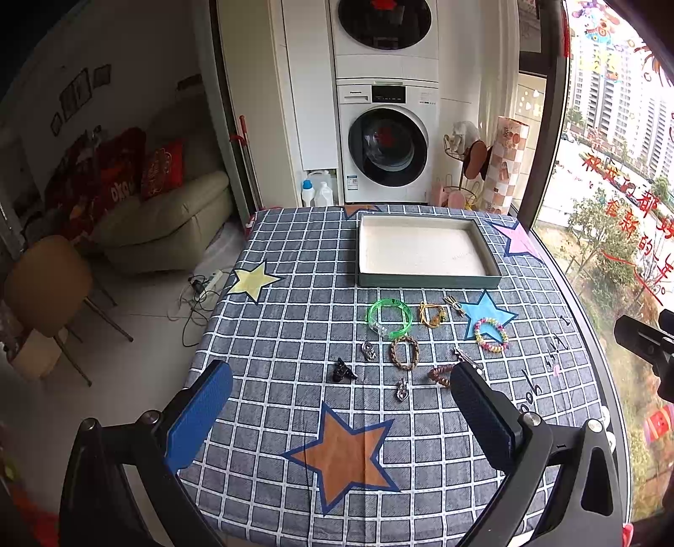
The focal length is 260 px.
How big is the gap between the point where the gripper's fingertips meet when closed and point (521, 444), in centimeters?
9.6

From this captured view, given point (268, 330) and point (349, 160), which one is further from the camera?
point (349, 160)

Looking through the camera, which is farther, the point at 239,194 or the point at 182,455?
the point at 239,194

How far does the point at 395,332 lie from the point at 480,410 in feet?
1.09

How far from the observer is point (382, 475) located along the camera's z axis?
27.0 cm

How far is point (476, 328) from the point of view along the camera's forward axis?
0.41 m

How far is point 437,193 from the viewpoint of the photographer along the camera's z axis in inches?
58.41

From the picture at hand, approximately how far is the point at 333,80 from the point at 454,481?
169.0 centimetres

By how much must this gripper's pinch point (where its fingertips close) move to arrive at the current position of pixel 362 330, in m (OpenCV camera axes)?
(0.038, 0.037, 0.299)

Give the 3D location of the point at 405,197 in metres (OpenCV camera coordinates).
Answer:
(0.447, -0.615, 1.671)

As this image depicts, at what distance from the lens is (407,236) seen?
0.59 m

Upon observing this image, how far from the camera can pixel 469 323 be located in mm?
420

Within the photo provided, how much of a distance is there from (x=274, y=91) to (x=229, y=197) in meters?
0.69

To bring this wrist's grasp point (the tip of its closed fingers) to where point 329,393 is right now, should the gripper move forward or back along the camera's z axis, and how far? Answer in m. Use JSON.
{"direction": "forward", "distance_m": 0.226}

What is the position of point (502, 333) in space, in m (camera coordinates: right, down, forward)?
(0.291, 0.083, 0.394)

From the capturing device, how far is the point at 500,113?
100.2cm

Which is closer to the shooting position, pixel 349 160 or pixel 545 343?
pixel 545 343

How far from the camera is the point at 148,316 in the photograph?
1.19m

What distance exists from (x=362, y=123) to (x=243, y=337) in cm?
135.8

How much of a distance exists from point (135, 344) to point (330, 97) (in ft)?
5.79

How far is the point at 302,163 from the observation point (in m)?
1.56

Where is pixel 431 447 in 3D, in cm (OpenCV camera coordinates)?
(12.5, 21.6, 28.9)

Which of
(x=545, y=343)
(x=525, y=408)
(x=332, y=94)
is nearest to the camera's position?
(x=525, y=408)

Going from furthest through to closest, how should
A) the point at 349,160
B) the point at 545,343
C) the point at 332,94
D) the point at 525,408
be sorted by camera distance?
the point at 349,160 > the point at 332,94 > the point at 545,343 > the point at 525,408

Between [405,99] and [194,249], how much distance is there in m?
1.43

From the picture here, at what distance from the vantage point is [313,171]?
1617mm

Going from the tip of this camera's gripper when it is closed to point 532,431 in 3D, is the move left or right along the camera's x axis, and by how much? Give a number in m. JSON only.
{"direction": "right", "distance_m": 0.064}
